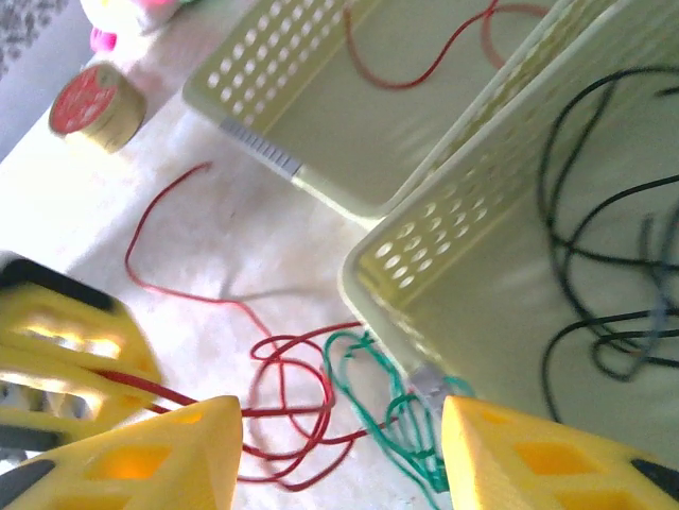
<question>At what distance from the camera does the point at <346, 323> appear? Tell me briefly.</question>
<answer>The distance from the camera to the point at <346, 323> is 11.1 in.</answer>
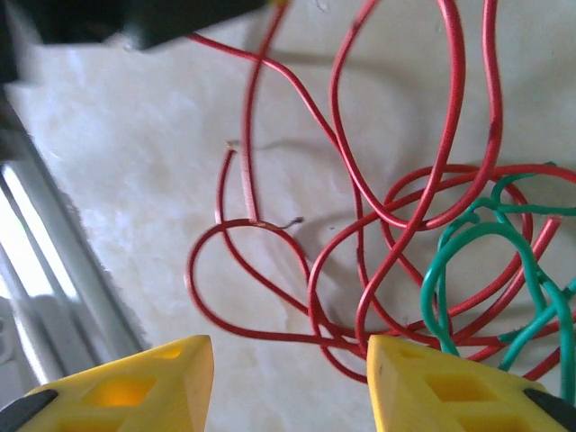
<question>At what distance from the camera does the point at <497, 384> appear? Tell me briefly.</question>
<answer>The distance from the camera to the point at <497, 384> is 2.6 in.</answer>
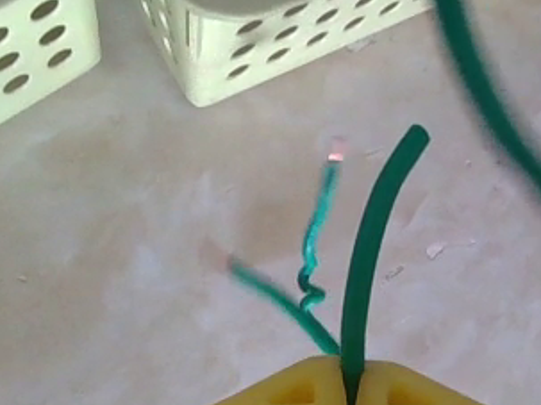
<question>At what distance from the camera does the point at <179, 45> appear? Tell me briefly.</question>
<answer>The distance from the camera to the point at <179, 45> is 8.0 in.</answer>
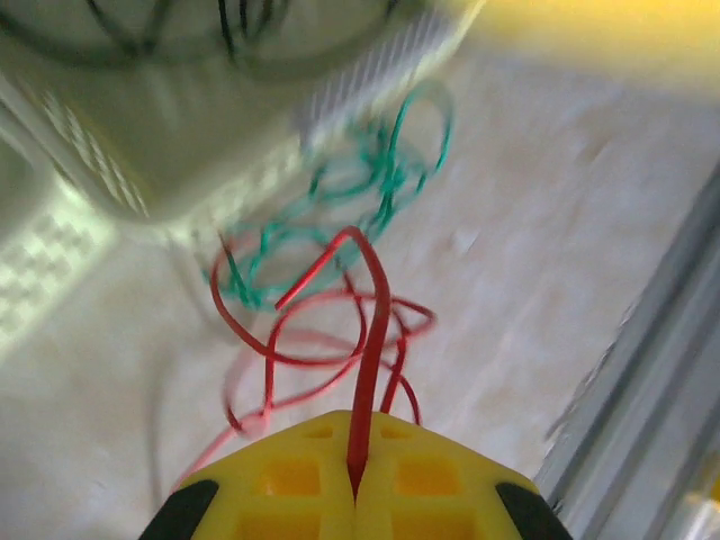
<question>At what distance from the camera does the point at <530, 271> appear? Tell me briefly.</question>
<answer>The distance from the camera to the point at <530, 271> is 9.5 in.</answer>
